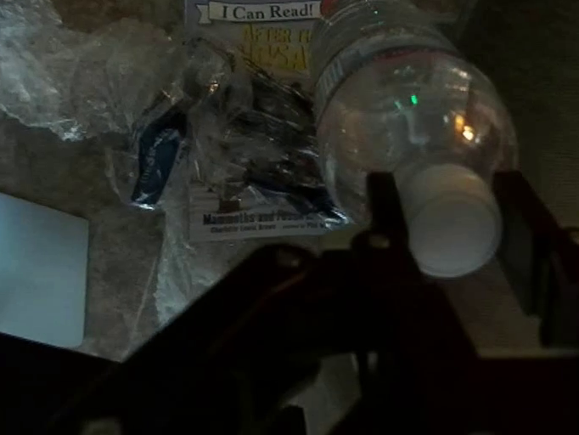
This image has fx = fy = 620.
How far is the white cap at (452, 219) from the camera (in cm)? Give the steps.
Actual size ~ 2.8 cm
Edges: (442, 164), (463, 274)
Apparent size = sqrt((463 - 442)**2 + (274 - 164)**2) = 112 px
Depth = focal length * actual size / apparent size = 620 * 2.8 / 112 = 15.5 cm
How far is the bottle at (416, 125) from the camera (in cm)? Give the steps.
Actual size ~ 6.1 cm
Edges: (338, 204), (475, 68)
Apparent size = sqrt((475 - 338)**2 + (204 - 68)**2) = 193 px
Depth = focal length * actual size / apparent size = 620 * 6.1 / 193 = 19.6 cm
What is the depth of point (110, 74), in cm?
48.3
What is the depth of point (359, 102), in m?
0.19
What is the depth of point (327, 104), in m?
0.21
